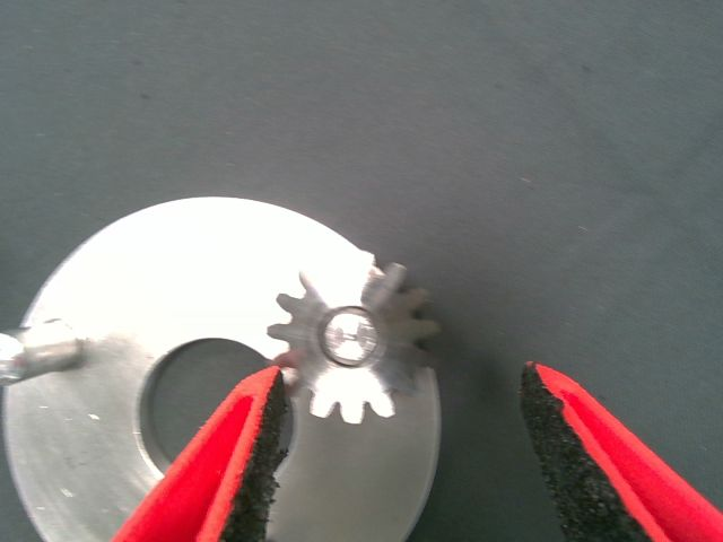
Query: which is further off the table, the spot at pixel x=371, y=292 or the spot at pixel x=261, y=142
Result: spot at pixel x=371, y=292
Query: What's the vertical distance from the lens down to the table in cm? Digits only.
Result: 13.6
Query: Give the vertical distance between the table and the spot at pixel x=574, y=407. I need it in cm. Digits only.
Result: 5.9
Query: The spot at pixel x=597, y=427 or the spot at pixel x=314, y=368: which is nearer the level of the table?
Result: spot at pixel x=314, y=368
